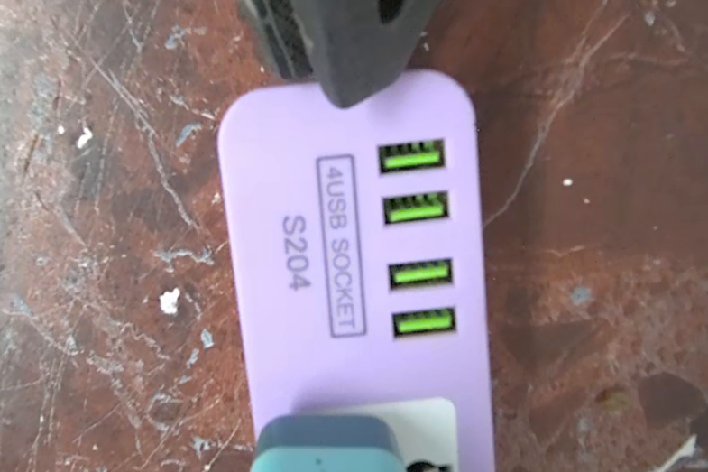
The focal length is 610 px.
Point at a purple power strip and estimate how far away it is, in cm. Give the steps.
Position in the image: (317, 245)
Opposite edges: (243, 348), (486, 332)
Span in the image = √((486 − 243)² + (348 − 332)²) = 244 px
Physical span ≈ 4.7 cm
Distance = focal length × physical span / span in the image = 610 × 4.7 / 244 = 11.8 cm
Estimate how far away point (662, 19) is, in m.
0.14
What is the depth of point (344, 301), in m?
0.12
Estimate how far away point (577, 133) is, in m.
0.14
